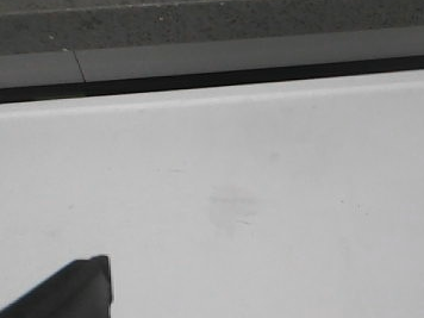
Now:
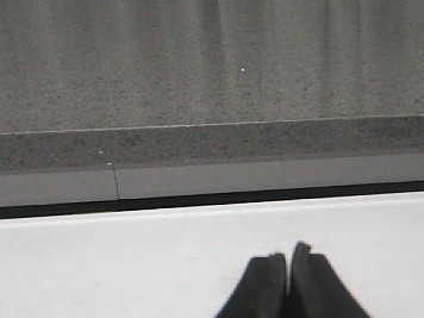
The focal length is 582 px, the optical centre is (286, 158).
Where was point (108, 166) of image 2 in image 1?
[65, 51]
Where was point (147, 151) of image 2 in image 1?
[110, 35]
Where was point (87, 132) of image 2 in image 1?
[30, 15]
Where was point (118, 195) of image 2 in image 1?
[84, 78]
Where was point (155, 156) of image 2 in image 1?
[121, 40]
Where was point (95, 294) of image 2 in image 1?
[68, 222]
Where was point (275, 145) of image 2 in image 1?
[271, 25]
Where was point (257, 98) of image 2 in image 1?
out of view
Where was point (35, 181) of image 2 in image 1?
out of view
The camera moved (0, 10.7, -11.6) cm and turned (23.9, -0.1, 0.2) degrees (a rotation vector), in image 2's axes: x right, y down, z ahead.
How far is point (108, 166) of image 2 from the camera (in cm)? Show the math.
Match in image 1: (65, 51)
Lens distortion: small
With the camera's turn undone = (65, 51) rotated by (-23.9, 0.1, -0.2) degrees = (64, 298)
Parallax in y = 298 - 166 = 132 px
Pixels from centre = 298 - 158 = 140 px
Depth = (focal length · move down - pixels from centre · move ahead) / parallax = (582 · 10.7 - 140 · (-11.6)) / 132 = (6227.4 - (-1624)) / 132 = 7851.4 / 132 = 59.5 cm
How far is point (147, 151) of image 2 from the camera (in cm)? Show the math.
Match in image 1: (110, 35)
Lens distortion: small
With the camera's turn undone = (110, 35) rotated by (-23.9, 0.1, -0.2) degrees = (111, 282)
Parallax in y = 282 - 151 = 131 px
Pixels from centre = 282 - 158 = 124 px
Depth = (focal length · move down - pixels from centre · move ahead) / parallax = (582 · 10.7 - 124 · (-11.6)) / 131 = (6227.4 - (-1438.4)) / 131 = 7665.8 / 131 = 58.5 cm
